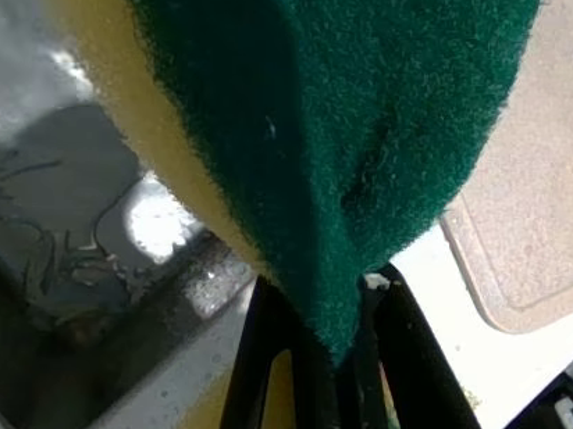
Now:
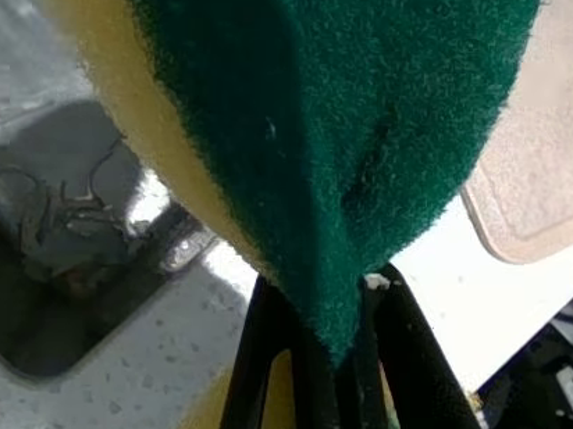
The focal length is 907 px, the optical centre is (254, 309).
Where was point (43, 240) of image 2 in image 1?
[48, 290]
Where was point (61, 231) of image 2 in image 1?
[65, 280]
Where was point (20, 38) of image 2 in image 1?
[26, 91]
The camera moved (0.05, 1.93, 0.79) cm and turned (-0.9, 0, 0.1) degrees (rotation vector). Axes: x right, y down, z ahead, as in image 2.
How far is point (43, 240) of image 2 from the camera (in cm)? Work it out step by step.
Match in image 1: (48, 290)
Lens distortion: small
With the camera's turn undone = (48, 290) rotated by (0.9, 0, -0.1) degrees = (48, 276)
Parallax in y = 276 - 240 = 36 px
Pixels from centre = 276 - 309 = -33 px
Depth = (focal length * move down - pixels from centre * move ahead) / parallax = (907 * 1.93 - (-33) * 0.79) / 36 = (1750.51 - (-26.07)) / 36 = 1776.58 / 36 = 49.3 cm
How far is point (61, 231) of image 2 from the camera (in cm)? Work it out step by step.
Match in image 1: (65, 280)
Lens distortion: small
With the camera's turn undone = (65, 280) rotated by (0.9, 0, -0.1) degrees = (65, 266)
Parallax in y = 266 - 231 = 35 px
Pixels from centre = 266 - 309 = -43 px
Depth = (focal length * move down - pixels from centre * move ahead) / parallax = (907 * 1.93 - (-43) * 0.79) / 35 = (1750.51 - (-33.97)) / 35 = 1784.48 / 35 = 51.0 cm
